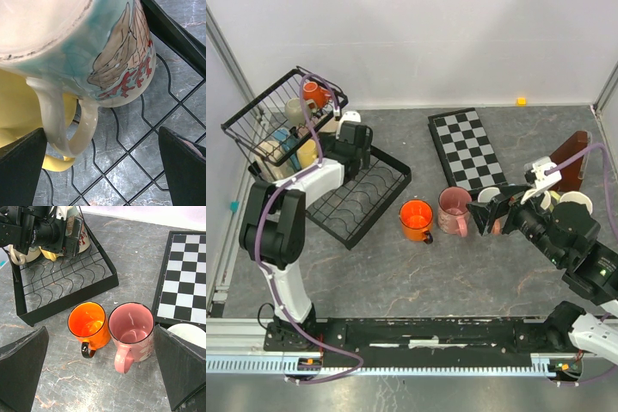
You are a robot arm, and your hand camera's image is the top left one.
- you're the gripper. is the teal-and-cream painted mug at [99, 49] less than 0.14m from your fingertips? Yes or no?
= Yes.
